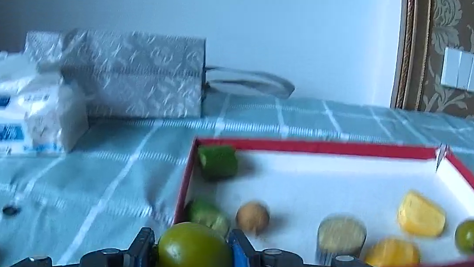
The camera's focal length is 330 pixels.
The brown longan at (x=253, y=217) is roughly 3 centimeters across.
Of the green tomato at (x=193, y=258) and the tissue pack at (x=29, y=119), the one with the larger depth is the tissue pack.
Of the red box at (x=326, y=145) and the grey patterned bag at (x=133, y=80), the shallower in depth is the red box.
